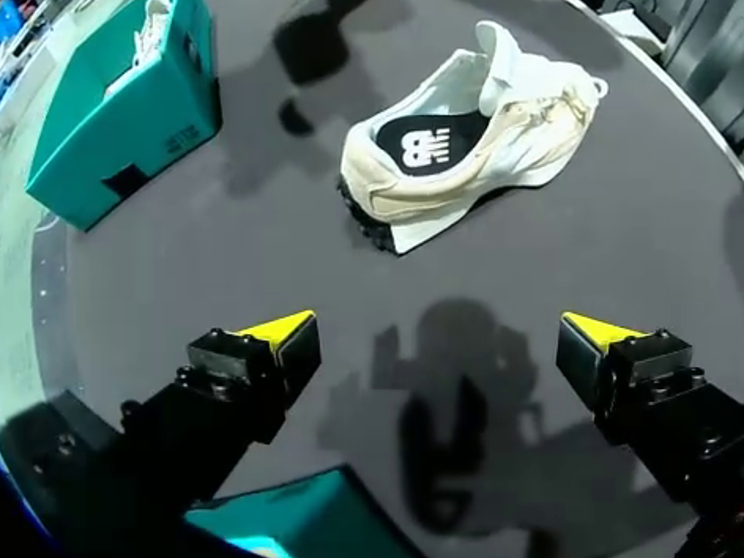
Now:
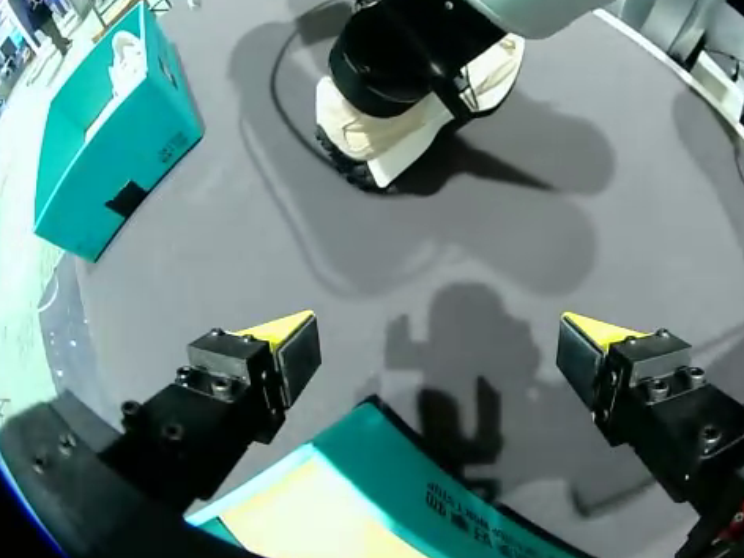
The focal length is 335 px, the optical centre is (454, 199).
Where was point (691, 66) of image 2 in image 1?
[741, 150]
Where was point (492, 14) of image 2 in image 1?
moved
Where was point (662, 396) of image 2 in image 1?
on the gripper
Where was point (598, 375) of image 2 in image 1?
on the gripper
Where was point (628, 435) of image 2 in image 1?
on the gripper
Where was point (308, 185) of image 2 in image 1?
[316, 224]
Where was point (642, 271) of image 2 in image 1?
hidden
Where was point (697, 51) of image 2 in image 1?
out of view
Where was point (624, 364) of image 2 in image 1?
on the gripper
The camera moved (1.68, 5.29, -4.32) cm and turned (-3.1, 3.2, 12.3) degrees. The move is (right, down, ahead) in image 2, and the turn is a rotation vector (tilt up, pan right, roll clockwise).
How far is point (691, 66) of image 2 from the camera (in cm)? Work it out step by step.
Same point in image 1: (741, 150)
Lens distortion: too large to triangulate
Depth by eye ≈ 75.8 cm
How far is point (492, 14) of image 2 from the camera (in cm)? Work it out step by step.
Same point in image 1: it moved, so can't triangulate
Depth by eye ≈ 15.2 cm
